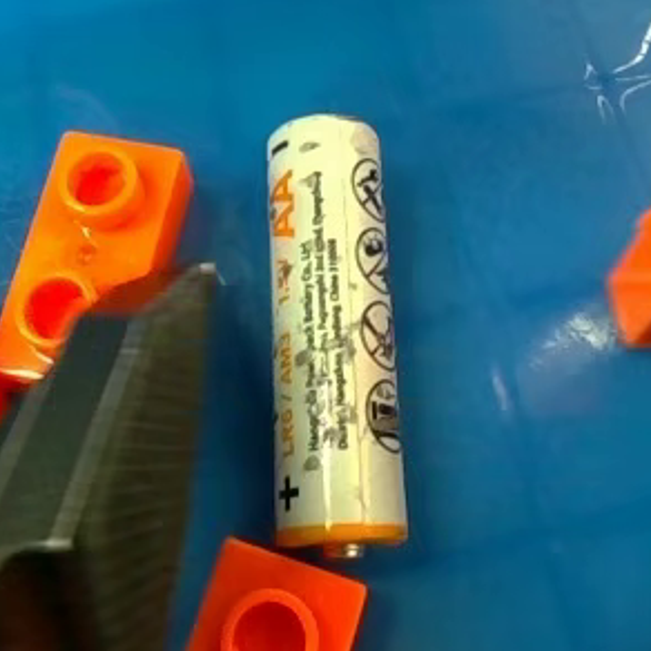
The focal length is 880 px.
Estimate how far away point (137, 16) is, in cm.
13.5
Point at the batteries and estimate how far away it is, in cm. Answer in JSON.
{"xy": [331, 331], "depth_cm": 10.5}
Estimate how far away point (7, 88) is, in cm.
13.1
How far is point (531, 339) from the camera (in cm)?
11.5
